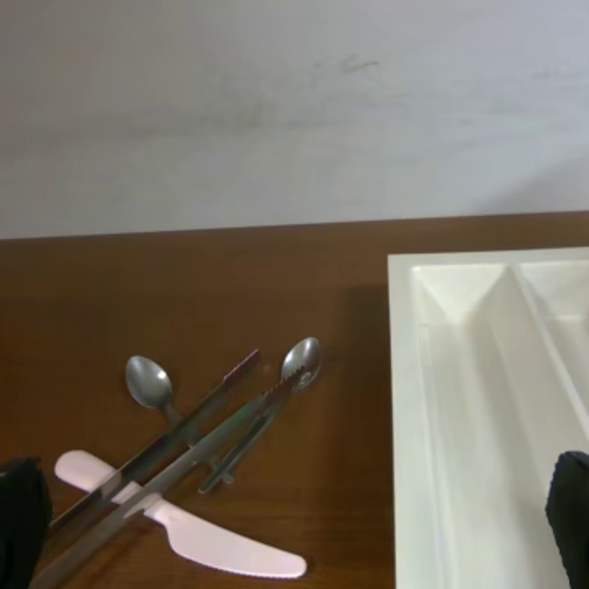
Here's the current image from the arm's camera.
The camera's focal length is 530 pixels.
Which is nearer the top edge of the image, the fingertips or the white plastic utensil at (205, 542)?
the fingertips
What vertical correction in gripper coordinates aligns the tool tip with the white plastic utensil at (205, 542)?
down: 6.4 inches
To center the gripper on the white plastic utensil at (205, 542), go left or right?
left
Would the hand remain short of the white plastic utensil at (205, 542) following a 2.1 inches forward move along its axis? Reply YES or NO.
YES
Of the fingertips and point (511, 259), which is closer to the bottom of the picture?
the fingertips
